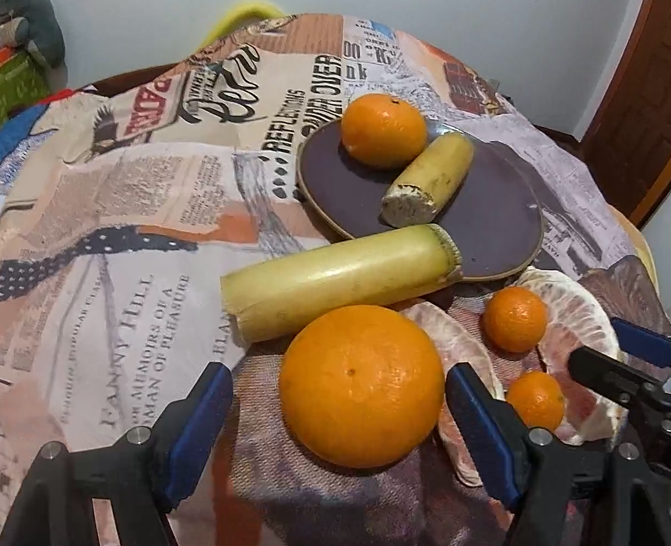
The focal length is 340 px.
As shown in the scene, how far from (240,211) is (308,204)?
4.7cm

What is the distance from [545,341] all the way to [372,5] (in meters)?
1.530

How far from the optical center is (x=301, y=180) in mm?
215

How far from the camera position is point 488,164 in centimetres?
27.3

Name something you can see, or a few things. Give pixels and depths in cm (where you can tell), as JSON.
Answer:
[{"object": "newspaper-print cloth", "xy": [130, 211], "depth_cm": 18.9}, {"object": "large orange", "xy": [364, 383], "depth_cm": 10.4}, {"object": "wooden door", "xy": [668, 62]}]

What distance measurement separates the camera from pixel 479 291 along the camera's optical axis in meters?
0.195

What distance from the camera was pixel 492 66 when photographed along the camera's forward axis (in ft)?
4.645

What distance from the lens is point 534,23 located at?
1180 mm

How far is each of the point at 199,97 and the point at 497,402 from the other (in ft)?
1.389

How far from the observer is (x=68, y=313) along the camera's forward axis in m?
0.138

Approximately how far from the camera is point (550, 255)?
0.220 meters

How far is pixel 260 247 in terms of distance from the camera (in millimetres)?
191

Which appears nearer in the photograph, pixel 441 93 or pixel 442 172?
pixel 442 172

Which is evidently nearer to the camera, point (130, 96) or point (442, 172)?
point (442, 172)

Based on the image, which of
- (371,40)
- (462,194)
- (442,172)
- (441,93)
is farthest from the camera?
(371,40)

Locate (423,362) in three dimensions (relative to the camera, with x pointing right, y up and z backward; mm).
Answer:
(31, -31, -112)

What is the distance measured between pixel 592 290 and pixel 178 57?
1.593 meters

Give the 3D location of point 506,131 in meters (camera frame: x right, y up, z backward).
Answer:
(0.222, 0.185, -0.372)
